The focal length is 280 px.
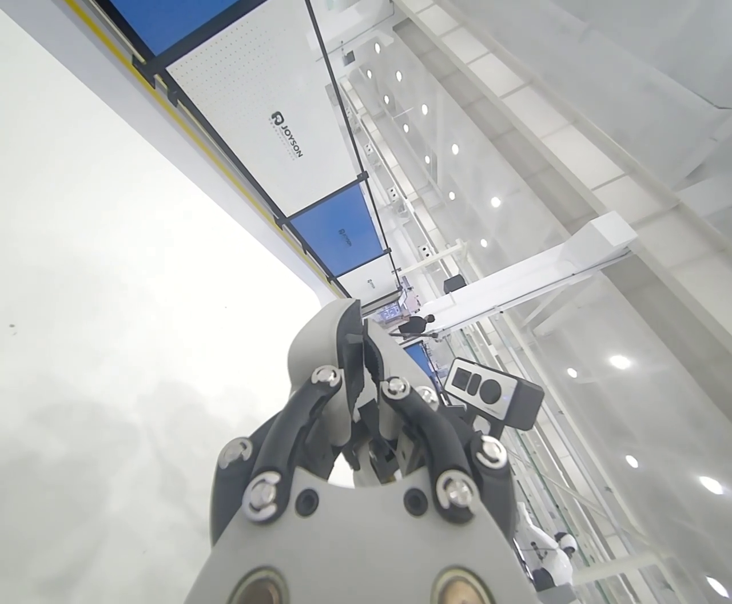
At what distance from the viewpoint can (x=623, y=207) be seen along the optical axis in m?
2.034

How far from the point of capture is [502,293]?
2.517 m

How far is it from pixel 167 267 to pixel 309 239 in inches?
91.00

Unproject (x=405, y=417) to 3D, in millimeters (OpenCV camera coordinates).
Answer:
(15, 31, 81)

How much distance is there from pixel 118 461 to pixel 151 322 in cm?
11.8

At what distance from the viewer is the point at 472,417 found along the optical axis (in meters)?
0.204

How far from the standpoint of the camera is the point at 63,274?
0.183m

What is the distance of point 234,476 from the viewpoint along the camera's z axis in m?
0.068

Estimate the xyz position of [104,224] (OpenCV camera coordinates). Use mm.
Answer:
(-228, -84, 228)

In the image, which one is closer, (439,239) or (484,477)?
(484,477)

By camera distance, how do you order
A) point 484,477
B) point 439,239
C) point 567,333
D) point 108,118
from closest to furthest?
point 484,477 → point 108,118 → point 567,333 → point 439,239

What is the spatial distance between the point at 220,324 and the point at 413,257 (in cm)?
468.5

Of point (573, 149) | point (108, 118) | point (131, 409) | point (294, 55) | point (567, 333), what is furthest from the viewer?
point (567, 333)

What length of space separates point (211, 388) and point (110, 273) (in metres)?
0.139

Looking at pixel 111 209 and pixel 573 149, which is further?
pixel 573 149

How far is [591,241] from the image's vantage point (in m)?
2.054

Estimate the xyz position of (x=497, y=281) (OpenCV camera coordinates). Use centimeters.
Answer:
(136.7, -35.2, 255.8)

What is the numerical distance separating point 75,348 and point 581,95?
11.641 feet

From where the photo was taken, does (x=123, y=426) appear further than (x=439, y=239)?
No

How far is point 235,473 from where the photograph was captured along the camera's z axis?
6.9cm

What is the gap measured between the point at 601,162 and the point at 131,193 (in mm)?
3286

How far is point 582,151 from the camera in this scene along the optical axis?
227.7 centimetres

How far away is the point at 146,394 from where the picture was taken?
8.22 inches
